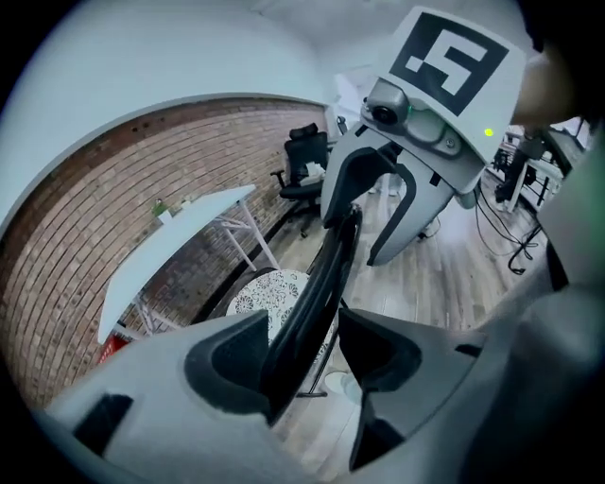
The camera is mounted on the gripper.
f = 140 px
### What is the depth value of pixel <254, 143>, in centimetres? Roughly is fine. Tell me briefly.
The distance from the camera to pixel <254, 143> is 121 centimetres.

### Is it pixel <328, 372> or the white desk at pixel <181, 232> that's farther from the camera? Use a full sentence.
Of the pair pixel <328, 372> and the white desk at pixel <181, 232>, the one farther out is pixel <328, 372>.

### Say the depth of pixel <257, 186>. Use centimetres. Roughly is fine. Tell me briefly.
From the lens, pixel <257, 186> is about 134 centimetres away.

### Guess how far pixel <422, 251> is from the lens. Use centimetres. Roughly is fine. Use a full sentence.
The estimated depth of pixel <422, 251> from the camera is 95 centimetres.

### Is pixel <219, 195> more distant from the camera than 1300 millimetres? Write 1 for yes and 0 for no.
0

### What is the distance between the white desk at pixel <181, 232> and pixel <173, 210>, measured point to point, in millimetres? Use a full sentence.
The distance of the white desk at pixel <181, 232> from pixel <173, 210> is about 516 millimetres.

